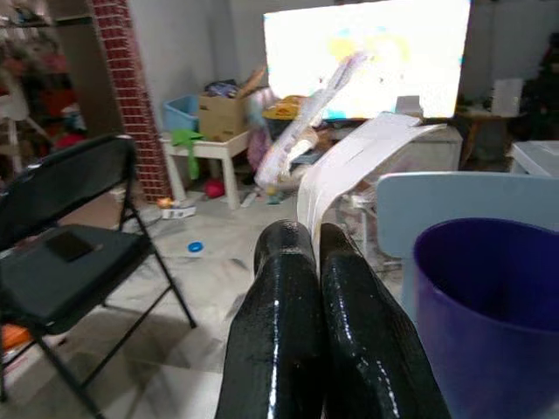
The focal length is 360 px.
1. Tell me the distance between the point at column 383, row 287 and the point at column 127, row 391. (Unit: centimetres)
115.8
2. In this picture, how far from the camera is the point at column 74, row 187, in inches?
32.6
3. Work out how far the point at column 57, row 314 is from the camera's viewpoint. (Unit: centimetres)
81.1
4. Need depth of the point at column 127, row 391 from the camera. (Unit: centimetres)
100.6
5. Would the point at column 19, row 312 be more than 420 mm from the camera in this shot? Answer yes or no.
Yes
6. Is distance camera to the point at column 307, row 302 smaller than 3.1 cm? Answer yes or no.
No
